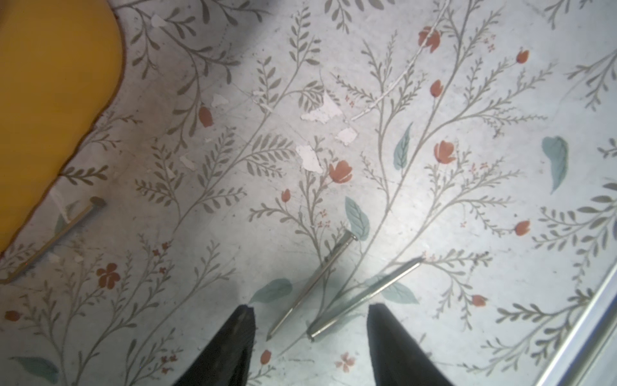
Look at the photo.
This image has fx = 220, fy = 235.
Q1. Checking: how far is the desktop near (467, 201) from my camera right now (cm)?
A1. 11.7cm

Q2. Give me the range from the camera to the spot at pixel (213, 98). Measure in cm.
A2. 11.8cm

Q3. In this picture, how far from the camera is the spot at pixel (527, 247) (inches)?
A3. 4.6in

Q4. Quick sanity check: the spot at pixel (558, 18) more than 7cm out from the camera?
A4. yes

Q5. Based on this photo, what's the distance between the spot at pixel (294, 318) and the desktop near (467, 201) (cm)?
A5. 11.2cm

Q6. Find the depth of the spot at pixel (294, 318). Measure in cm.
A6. 12.0cm

